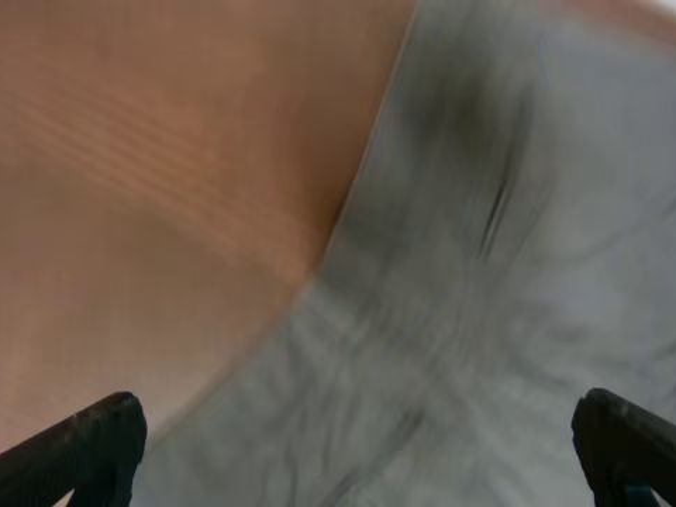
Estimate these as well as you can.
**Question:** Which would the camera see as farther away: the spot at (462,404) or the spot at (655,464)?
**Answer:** the spot at (462,404)

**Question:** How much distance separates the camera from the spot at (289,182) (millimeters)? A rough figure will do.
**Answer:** 322 millimetres

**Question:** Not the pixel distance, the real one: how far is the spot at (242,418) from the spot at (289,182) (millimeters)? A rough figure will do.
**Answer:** 159 millimetres

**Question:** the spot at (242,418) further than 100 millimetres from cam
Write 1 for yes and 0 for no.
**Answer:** 1

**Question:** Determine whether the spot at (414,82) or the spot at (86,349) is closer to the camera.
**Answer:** the spot at (86,349)

